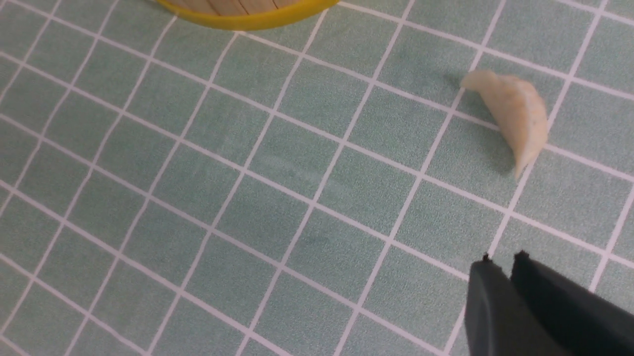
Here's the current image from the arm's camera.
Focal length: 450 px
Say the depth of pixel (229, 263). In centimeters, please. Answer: 26.6
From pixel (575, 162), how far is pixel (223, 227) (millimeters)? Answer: 199
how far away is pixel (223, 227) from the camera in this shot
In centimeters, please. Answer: 27.2
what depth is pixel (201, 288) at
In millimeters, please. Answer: 267
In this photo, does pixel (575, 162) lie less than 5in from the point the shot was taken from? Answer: no
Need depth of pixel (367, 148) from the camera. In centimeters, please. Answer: 26.2
